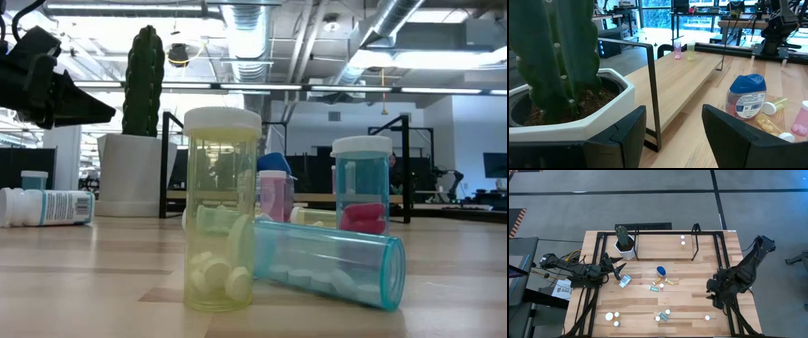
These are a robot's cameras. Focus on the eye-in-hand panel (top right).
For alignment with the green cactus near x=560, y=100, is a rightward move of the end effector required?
no
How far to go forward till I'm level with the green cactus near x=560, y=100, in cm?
around 4.0 centimetres
